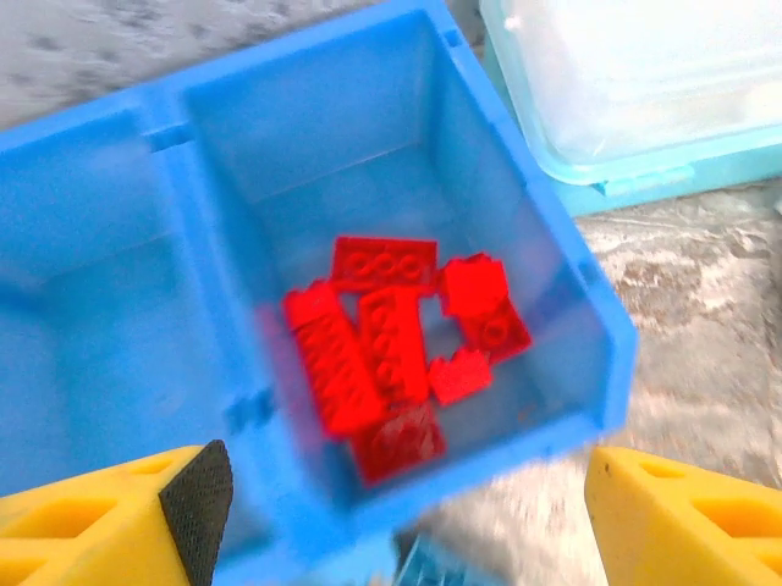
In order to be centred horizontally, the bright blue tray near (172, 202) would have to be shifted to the right.
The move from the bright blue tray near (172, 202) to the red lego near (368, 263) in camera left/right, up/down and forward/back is 0.082 m right, 0.022 m down and 0.080 m forward.
